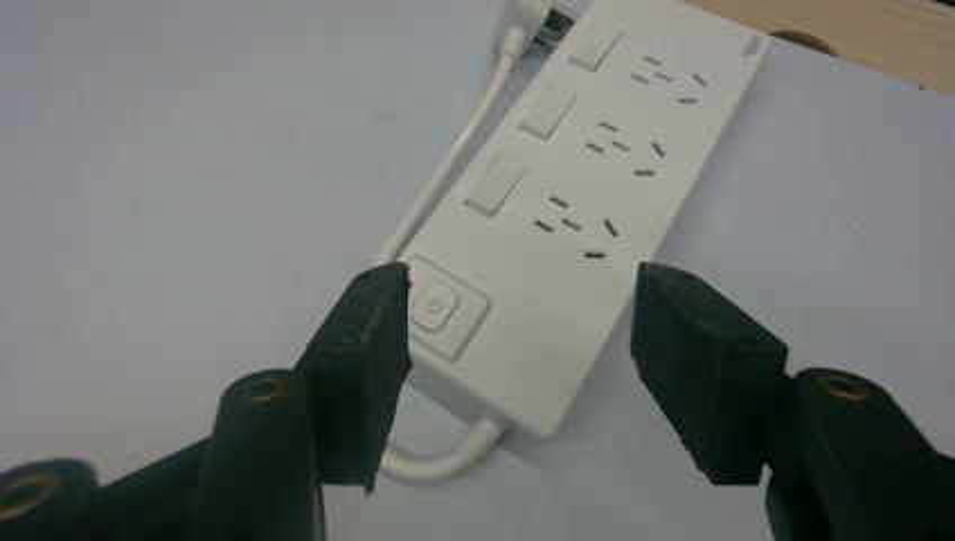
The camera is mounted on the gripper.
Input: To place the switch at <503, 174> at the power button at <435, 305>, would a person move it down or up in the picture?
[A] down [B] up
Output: A
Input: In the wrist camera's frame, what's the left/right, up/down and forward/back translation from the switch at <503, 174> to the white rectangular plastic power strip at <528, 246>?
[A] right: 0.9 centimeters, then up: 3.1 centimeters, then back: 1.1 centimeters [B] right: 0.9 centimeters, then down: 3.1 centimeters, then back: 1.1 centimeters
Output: B
